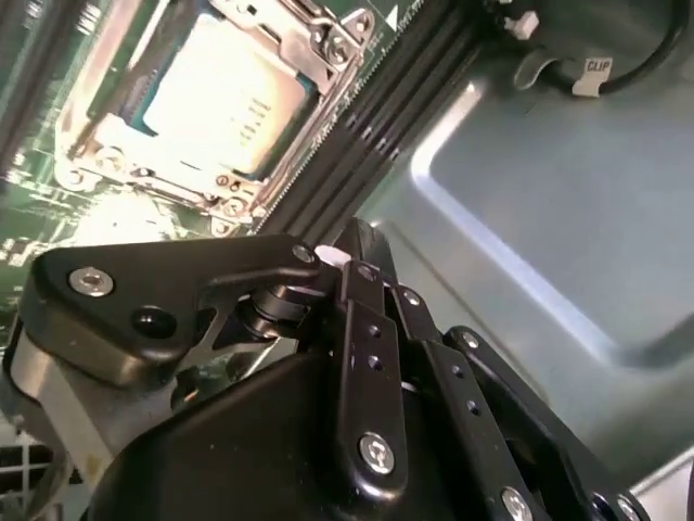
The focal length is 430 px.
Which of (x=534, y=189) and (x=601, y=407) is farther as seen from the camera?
(x=534, y=189)

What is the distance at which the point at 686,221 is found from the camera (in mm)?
134

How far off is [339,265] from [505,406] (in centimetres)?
5.6

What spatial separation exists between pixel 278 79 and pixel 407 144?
7.5 cm

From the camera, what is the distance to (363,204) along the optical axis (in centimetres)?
20.8

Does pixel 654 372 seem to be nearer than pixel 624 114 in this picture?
Yes

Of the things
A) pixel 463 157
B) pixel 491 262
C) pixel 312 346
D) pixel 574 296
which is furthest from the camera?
pixel 463 157

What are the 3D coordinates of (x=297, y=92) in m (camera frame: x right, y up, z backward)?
(-0.017, 0.058, -0.149)

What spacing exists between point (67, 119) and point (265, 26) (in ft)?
0.21

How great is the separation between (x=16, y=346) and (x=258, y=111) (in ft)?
0.34

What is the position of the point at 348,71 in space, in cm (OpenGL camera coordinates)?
(0.1, 6.9, -15.6)

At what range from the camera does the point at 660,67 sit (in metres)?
0.15

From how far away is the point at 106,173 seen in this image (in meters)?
0.14

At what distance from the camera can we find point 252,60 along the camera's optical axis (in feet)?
0.44

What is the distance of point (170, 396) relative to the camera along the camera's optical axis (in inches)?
2.78

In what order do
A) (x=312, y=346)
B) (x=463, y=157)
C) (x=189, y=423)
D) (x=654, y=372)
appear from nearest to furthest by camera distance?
(x=189, y=423) → (x=312, y=346) → (x=654, y=372) → (x=463, y=157)

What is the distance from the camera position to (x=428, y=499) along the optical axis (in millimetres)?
66

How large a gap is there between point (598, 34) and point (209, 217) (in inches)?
6.54

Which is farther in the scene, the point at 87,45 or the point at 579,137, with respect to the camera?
the point at 579,137

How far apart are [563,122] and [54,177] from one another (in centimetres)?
18.3

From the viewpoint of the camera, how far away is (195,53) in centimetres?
12.5

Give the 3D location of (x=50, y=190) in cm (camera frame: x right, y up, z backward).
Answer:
(-9.5, 2.2, -13.7)

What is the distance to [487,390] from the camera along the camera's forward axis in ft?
0.34
